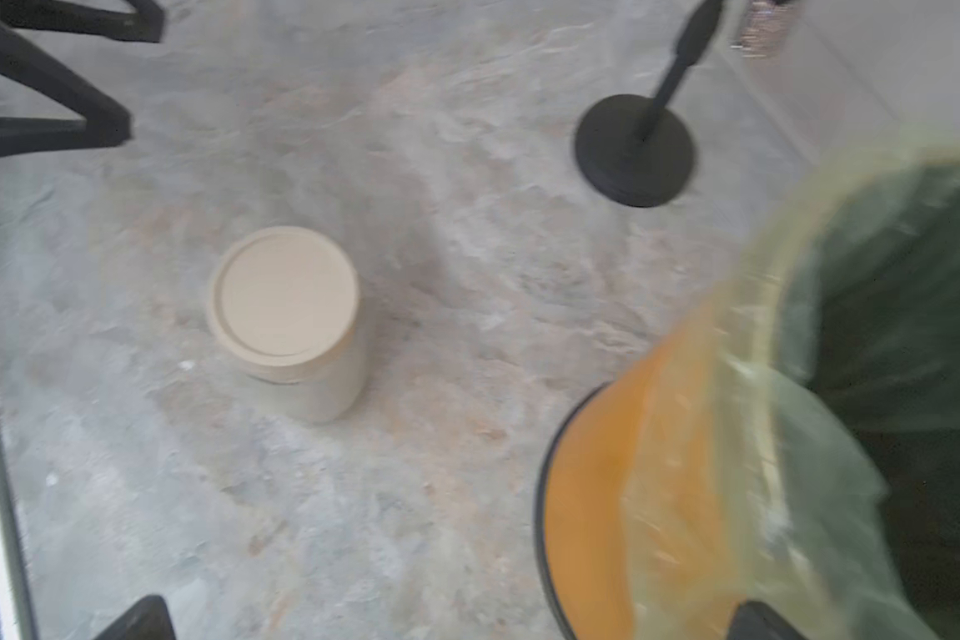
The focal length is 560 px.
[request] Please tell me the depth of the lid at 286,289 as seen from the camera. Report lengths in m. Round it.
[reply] about 0.31 m
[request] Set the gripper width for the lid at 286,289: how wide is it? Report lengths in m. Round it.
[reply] about 0.08 m
